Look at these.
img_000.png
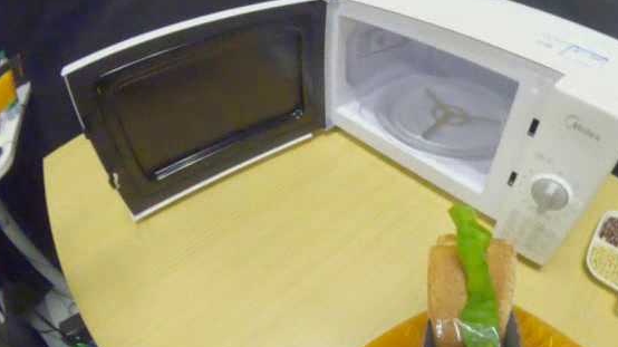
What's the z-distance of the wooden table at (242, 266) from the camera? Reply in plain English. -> The wooden table at (242, 266) is at a depth of 40.5 cm.
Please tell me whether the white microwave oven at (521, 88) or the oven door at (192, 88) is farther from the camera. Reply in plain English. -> Of the white microwave oven at (521, 88) and the oven door at (192, 88), the one farther from the camera is the oven door.
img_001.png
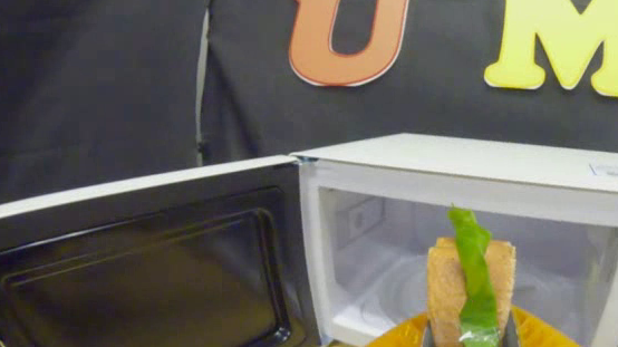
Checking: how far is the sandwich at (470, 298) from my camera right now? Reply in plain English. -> The distance between the camera and the sandwich at (470, 298) comes out to 11.3 cm.
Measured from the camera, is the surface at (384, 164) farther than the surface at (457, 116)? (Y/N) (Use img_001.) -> N.
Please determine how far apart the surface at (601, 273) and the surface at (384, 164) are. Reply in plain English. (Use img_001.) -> The segment joining the surface at (601, 273) and the surface at (384, 164) has a length of 23.8 cm.
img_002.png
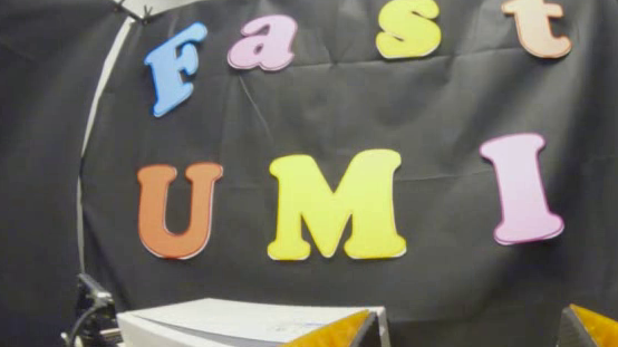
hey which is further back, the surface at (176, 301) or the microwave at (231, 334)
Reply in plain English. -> For the surface at (176, 301) versus the microwave at (231, 334), the deeper object is the surface at (176, 301).
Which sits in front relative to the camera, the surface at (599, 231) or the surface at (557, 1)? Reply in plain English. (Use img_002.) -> From the camera's viewpoint, the closer of the surface at (599, 231) and the surface at (557, 1) is the surface at (599, 231).
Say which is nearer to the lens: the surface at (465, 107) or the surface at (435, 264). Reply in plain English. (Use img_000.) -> Of the surface at (435, 264) and the surface at (465, 107), the one nearer the lens is the surface at (435, 264).
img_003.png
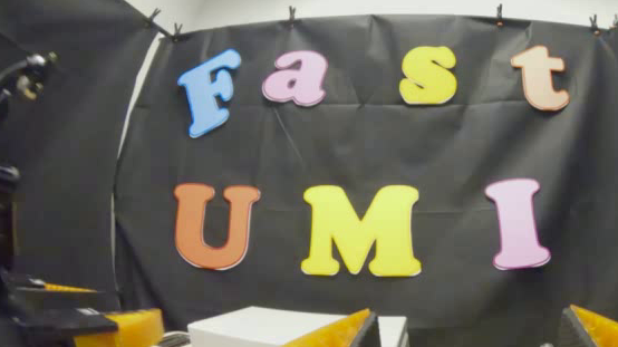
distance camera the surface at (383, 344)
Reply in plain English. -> The distance between the lens and the surface at (383, 344) is 55.1 cm.
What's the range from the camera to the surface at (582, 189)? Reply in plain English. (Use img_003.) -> The z-distance from the camera to the surface at (582, 189) is 82.4 cm.
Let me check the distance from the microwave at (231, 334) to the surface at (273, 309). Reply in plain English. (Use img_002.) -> The real-world distance between the microwave at (231, 334) and the surface at (273, 309) is approximately 22.2 cm.
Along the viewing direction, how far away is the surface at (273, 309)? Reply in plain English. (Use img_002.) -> The distance from the camera to the surface at (273, 309) is 68.3 cm.
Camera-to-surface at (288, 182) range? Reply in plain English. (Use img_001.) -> Along the camera's viewing axis, the surface at (288, 182) is 33.7 cm out.
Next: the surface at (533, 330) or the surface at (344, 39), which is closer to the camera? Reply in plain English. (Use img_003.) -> Measured from the camera, the closer of the surface at (533, 330) and the surface at (344, 39) is the surface at (533, 330).
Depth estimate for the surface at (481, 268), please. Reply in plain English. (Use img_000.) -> From the look of it, the surface at (481, 268) is 11.5 cm from the camera.
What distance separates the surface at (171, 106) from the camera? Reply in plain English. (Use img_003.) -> The camera sees the surface at (171, 106) at a depth of 121.6 cm.
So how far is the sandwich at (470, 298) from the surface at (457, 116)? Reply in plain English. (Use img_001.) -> The vector from the sandwich at (470, 298) to the surface at (457, 116) has a length of 60.0 cm.
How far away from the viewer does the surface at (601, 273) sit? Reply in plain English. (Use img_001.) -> From where the picture was taken, the surface at (601, 273) is about 23.5 cm away.
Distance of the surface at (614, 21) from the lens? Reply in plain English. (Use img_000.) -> Measured from the camera, the surface at (614, 21) is 42.0 cm away.
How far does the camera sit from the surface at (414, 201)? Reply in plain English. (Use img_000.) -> The distance between the lens and the surface at (414, 201) is 45.7 cm.
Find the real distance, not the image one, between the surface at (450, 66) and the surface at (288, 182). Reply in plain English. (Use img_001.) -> distance from the surface at (450, 66) to the surface at (288, 182) is roughly 48.0 cm
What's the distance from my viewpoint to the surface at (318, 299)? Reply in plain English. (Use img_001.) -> Seen from the camera, the surface at (318, 299) lies at a depth of 37.2 cm.
